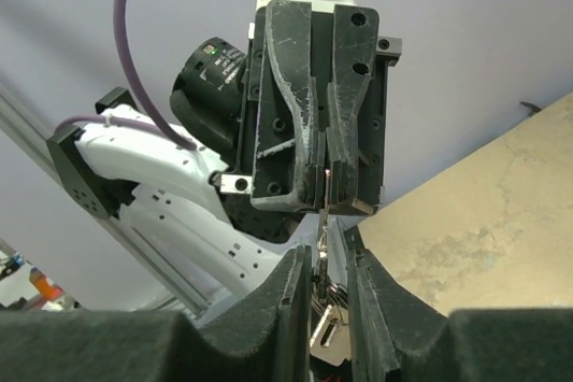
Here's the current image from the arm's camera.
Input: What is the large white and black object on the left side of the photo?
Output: It is a robot arm.
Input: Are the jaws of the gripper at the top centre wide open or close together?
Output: They are close together.
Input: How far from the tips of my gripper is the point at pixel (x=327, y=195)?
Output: The point at pixel (x=327, y=195) is located 13 mm from the end effector's fingertips.
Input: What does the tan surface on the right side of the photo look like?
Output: It is a flat, pale tan surface with some worn or stained patches.
